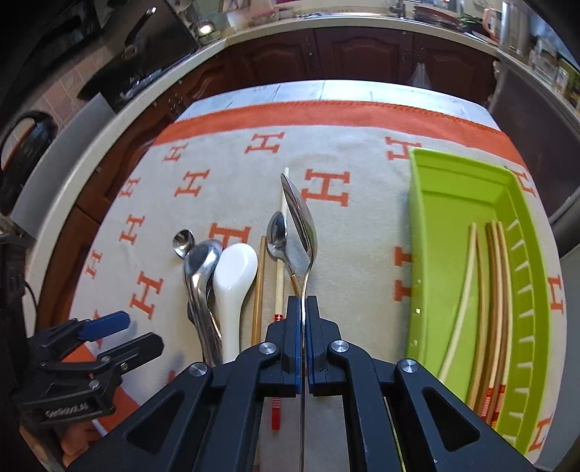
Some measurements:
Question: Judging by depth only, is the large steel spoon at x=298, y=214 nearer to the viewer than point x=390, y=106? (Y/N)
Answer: Y

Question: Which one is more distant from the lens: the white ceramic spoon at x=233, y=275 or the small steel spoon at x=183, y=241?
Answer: the small steel spoon

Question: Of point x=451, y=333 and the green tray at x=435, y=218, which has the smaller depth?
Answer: point x=451, y=333

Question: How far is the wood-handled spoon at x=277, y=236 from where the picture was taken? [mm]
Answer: roughly 185 mm

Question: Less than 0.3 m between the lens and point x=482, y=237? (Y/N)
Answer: Y

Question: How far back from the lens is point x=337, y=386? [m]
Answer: roughly 0.067 m

